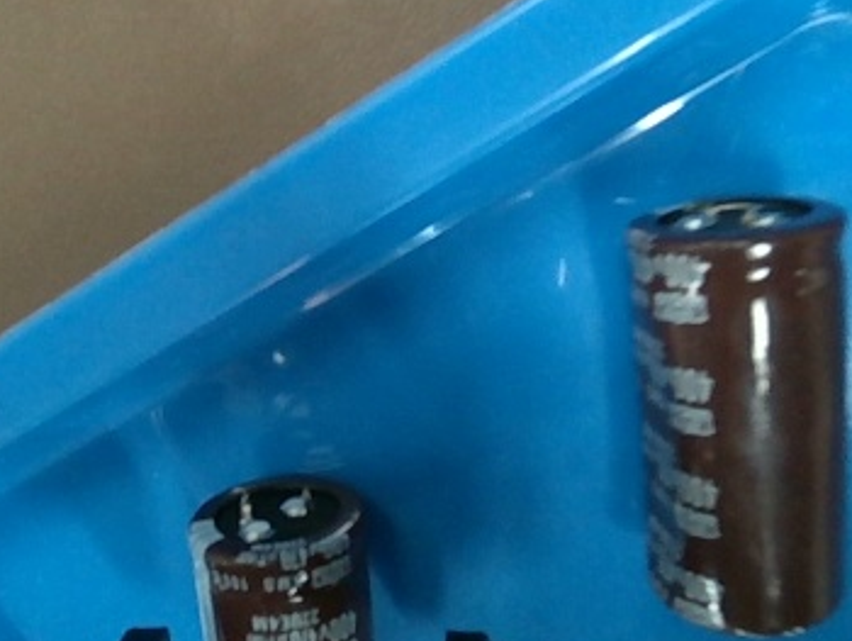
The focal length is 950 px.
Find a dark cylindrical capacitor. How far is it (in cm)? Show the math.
Position in the image: (286, 625)
Edges: (206, 638), (372, 627)
Size in pixels = sqrt((372 - 206)^2 + (638 - 627)^2) = 166 px
True size ≈ 2.7 cm
Depth = focal length * true size / size in pixels = 950 * 2.7 / 166 = 15.5 cm
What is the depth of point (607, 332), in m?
0.16
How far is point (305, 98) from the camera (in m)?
0.15
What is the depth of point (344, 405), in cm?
16.6
